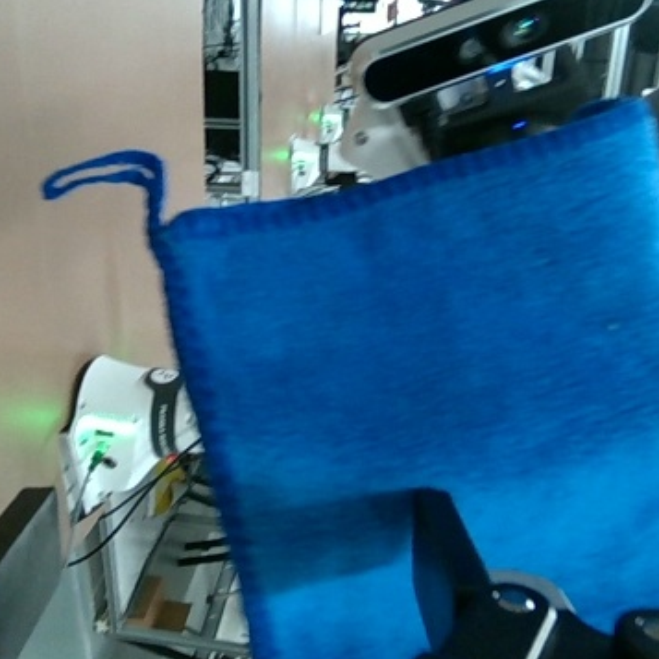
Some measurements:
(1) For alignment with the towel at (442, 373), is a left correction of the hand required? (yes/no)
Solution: No.
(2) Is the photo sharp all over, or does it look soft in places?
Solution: It looks somewhat soft and grainy, especially in the background.
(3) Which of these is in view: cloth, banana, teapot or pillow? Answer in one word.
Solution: Cloth
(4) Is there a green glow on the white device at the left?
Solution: Yes, the white device at the left has a green glow.
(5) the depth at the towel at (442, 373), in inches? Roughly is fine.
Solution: About 6 in.
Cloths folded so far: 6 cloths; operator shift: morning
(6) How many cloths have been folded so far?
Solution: 6 cloths
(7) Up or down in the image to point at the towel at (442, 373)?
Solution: Up.
